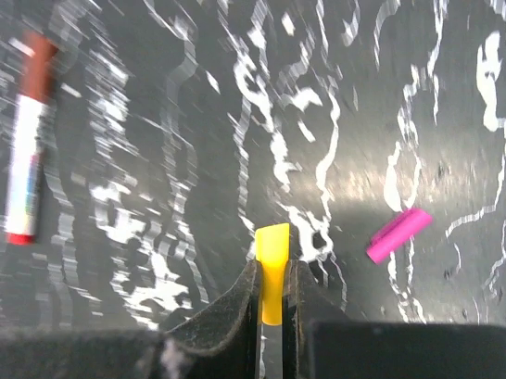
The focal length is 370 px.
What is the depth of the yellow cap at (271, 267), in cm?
15.2
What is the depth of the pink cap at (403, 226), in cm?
21.3
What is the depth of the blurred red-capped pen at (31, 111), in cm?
25.5
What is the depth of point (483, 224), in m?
0.216
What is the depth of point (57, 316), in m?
0.259
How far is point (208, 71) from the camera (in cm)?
23.7
